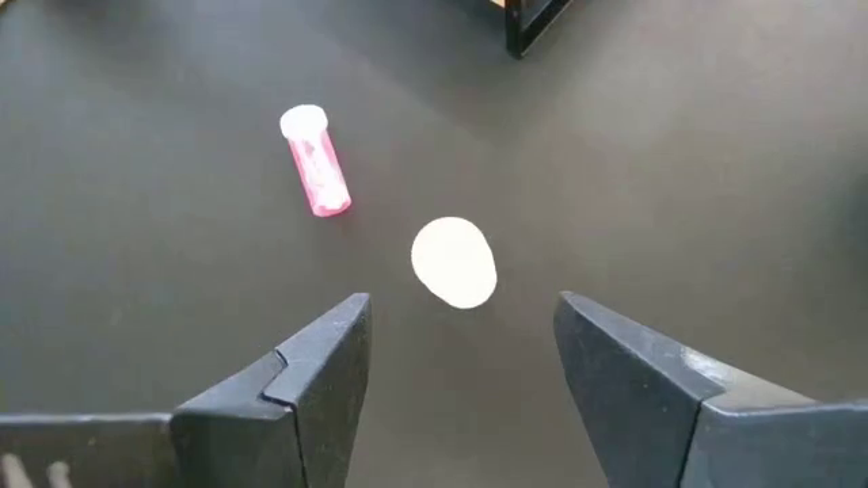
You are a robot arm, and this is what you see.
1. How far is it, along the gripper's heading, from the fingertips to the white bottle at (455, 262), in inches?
2.9 in.
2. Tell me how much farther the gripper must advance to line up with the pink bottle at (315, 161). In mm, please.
160 mm.
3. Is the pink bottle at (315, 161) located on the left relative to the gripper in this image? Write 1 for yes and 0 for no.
1
